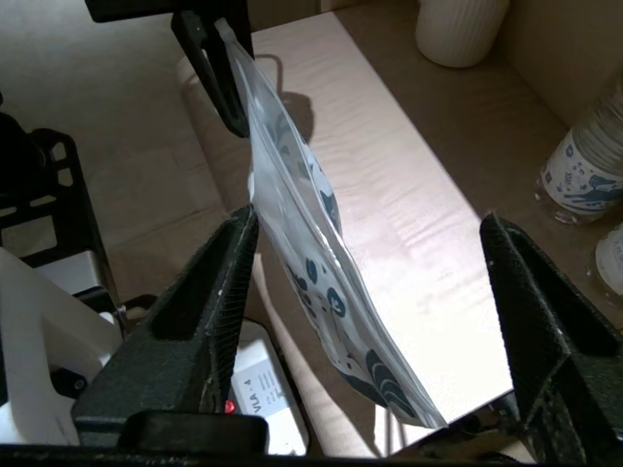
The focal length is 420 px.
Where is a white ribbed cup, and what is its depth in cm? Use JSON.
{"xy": [459, 23], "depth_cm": 43.7}
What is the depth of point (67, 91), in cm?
146.9
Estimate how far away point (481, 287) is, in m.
0.359
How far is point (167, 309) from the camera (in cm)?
7.9
